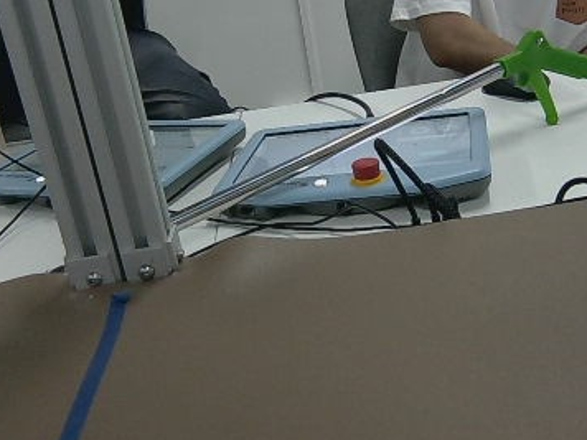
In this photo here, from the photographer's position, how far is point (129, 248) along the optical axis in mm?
491

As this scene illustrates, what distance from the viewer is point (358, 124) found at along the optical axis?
3.104 ft

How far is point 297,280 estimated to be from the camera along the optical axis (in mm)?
477

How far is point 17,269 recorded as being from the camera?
2.671 ft

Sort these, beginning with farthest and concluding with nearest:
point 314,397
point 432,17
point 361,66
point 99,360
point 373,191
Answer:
point 361,66
point 432,17
point 373,191
point 99,360
point 314,397

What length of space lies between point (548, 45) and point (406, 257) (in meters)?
0.543

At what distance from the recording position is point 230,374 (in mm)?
404

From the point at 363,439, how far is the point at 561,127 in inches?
26.80

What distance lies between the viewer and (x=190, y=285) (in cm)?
49.2

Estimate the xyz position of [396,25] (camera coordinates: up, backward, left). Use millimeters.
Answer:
(345, -1319, -182)

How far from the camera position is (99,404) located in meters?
0.401

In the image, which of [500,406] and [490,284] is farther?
[490,284]

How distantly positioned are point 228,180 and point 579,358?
55.4 cm

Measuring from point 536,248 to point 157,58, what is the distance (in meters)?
1.007

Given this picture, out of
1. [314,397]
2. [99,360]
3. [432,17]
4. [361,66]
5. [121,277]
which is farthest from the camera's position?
[361,66]

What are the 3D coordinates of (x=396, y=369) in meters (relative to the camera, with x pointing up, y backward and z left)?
(-0.074, -0.383, -0.051)

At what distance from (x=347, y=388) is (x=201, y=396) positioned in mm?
73

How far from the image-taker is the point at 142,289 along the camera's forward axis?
0.495 metres

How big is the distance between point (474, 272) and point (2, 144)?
0.942 meters

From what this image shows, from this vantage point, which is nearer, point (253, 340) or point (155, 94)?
point (253, 340)

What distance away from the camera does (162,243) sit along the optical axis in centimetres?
49.1

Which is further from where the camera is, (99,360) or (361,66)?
(361,66)

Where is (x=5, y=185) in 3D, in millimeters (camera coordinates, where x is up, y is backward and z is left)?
(44, -969, 354)
